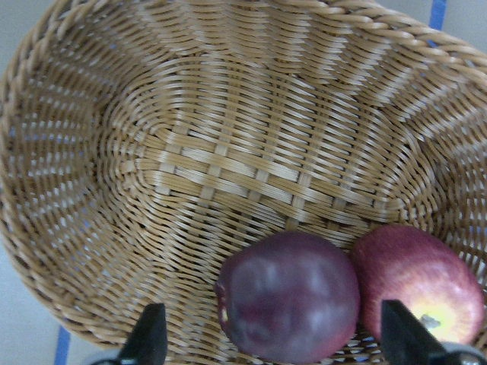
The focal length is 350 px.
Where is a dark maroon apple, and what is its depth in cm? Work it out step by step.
Position in the image: (286, 290)
Edge pixels: (218, 307), (358, 289)
Size in the image = √((358 - 218)² + (307 - 289)²) = 141 px
Actual size ≈ 8.5 cm
Depth = focal length · actual size / size in the image = 350 · 8.5 / 141 = 21.1 cm
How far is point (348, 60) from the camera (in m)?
0.227
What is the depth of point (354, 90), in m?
0.250
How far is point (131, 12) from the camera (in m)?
0.208
